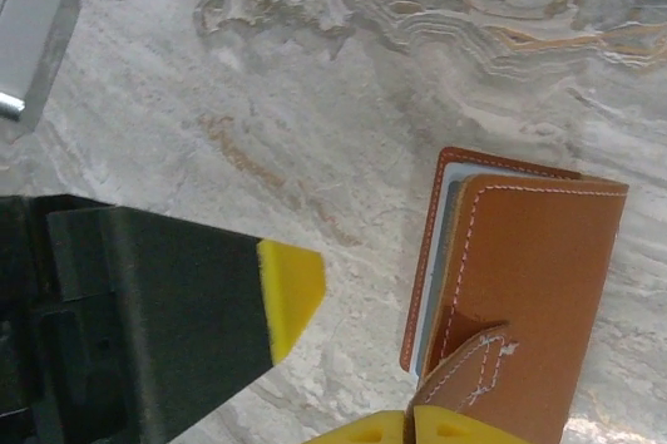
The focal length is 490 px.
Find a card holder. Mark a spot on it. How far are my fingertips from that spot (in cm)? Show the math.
Where the fingertips would meet: at (408, 433), depth ≈ 9.3 cm
Card holder: at (510, 373), depth ≈ 14.6 cm
Ahead = object depth - fingertip depth = 14.6 - 9.3 = 5.3 cm
Right of the fingertips ≈ 3.1 cm
Down from the fingertips ≈ 0.2 cm
Distance = sqrt(ahead^2 + right^2 + down^2) = sqrt(5.3^2 + 3.1^2 + 0.2^2) = 6.1 cm
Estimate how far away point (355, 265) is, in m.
0.239
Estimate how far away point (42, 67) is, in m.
0.344
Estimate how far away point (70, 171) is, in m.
0.340
